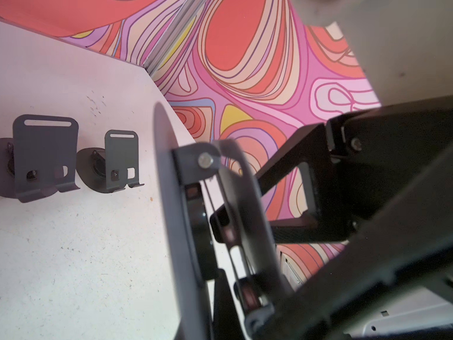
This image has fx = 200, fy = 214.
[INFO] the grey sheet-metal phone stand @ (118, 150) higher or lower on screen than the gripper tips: higher
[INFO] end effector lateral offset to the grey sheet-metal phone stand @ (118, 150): left 4.8 inches
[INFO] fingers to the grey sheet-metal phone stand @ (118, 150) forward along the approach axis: 8.3 inches
